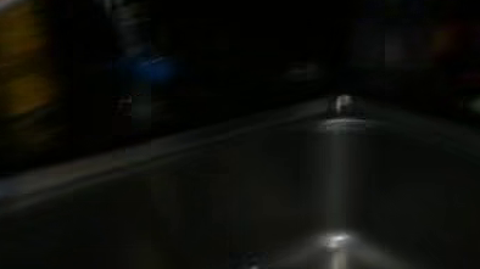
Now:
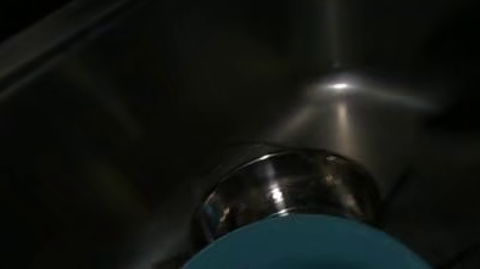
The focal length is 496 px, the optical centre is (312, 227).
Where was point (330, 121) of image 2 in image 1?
[325, 265]
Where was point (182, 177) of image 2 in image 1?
out of view
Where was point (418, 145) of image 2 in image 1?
out of view
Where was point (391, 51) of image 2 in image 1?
[380, 225]
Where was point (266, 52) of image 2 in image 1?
[283, 204]
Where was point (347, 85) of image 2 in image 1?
[345, 242]
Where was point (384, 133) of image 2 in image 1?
out of view
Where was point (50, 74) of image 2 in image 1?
[124, 182]
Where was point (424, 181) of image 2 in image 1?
out of view
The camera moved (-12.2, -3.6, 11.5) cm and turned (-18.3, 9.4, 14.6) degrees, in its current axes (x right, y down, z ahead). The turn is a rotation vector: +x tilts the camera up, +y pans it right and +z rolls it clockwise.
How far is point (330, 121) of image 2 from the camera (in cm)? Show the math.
In image 1: (325, 265)
Lens distortion: small
Corrected for the turn = (325, 265) rotated by (18.3, -9.4, -14.6) degrees = (231, 111)
Parallax in x = 231 − 330 = -99 px
Pixels from centre = 231 − 312 = -81 px
Depth = (focal length × move right − pixels from centre × move ahead) / parallax = (496 × (-12.2) − (-81) × 11.5) / (-99) = (-6051.2 − (-931.5)) / (-99) = -5119.7 / (-99) = 51.7 cm
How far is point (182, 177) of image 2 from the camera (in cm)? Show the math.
In image 1: out of view, so can't triangulate
Depth ≈ 42.6 cm
